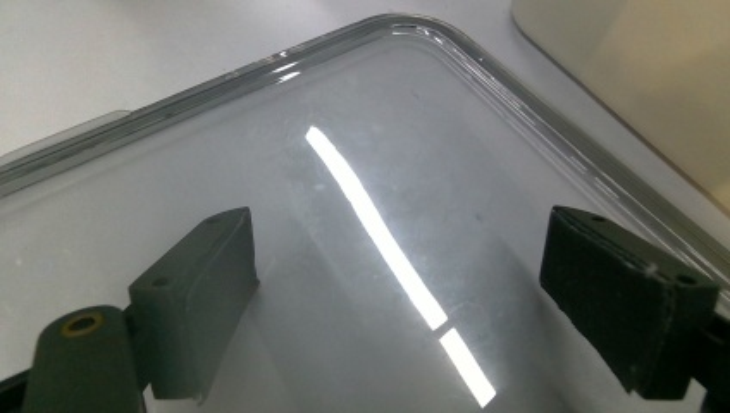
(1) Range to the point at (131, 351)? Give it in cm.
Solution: Close to 4.8 centimetres.
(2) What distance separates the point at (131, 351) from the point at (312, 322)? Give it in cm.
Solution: Estimated: 5.4 centimetres.
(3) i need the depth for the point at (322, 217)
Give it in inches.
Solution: I'd estimate 4.5 inches.
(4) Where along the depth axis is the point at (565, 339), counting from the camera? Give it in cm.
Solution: 9.7 centimetres from the camera.
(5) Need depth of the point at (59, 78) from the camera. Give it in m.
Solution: That's 0.142 metres.
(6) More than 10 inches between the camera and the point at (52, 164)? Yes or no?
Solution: No.
